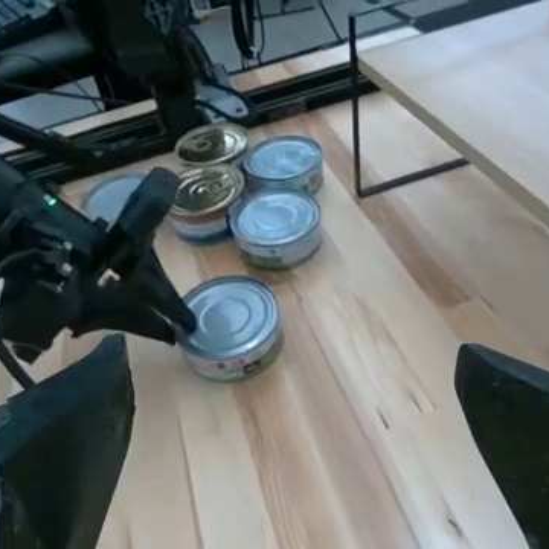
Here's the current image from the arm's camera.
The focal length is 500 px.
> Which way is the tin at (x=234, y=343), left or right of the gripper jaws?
Left
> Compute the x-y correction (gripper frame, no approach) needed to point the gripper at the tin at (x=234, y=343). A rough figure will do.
Left: 28 mm, then down: 122 mm
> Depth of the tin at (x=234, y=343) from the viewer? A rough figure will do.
376 mm
